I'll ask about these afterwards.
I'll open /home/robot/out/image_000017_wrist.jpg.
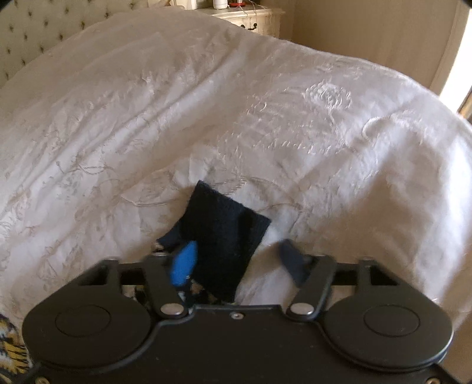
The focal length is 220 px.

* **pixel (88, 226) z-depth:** 19 cm.
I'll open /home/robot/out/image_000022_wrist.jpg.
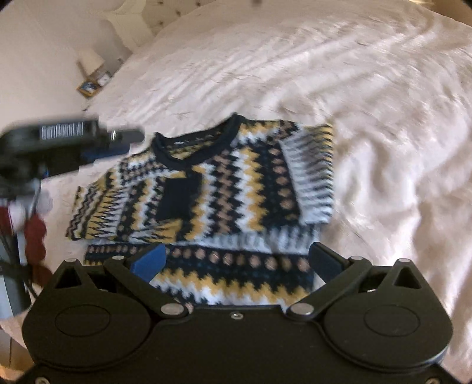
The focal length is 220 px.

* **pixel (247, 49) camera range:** 52 cm.
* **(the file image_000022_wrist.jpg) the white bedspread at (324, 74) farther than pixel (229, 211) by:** 8 cm.
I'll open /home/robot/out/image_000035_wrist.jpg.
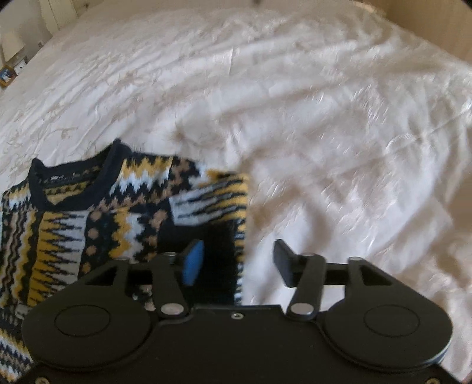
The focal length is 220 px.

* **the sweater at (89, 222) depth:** 18 cm.
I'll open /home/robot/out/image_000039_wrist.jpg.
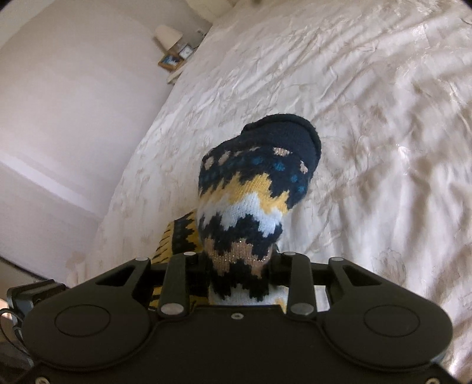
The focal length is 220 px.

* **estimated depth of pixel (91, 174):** 125 cm.
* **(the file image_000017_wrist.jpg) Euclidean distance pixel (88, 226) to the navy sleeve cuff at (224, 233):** 16 cm.
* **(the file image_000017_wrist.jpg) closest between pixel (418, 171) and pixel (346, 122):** Pixel (418, 171).
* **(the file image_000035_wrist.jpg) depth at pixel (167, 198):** 19 cm.
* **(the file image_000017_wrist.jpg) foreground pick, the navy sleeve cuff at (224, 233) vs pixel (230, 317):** Pixel (230, 317).
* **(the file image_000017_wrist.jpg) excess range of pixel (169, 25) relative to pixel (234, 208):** 45 cm.
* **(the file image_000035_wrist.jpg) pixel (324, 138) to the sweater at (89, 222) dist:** 25 cm.
